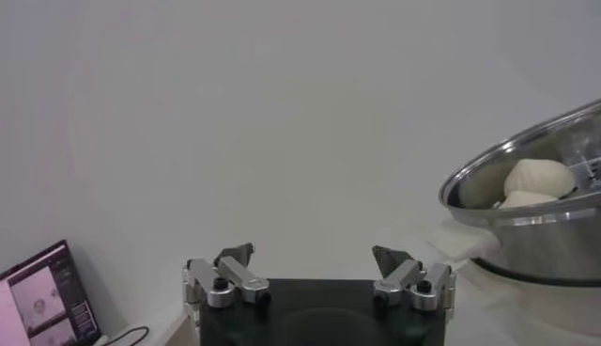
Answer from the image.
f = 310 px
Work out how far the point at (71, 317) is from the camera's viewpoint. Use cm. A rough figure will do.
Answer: The depth is 71 centimeters.
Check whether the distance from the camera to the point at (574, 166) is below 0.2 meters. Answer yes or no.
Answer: no
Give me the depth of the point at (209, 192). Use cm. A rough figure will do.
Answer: It's about 71 centimeters away.
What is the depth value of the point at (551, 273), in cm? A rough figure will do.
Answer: Looks like 26 centimeters.
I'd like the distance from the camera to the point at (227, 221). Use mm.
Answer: I'd estimate 714 millimeters.
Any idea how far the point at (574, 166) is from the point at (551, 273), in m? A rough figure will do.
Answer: Close to 0.24 meters.
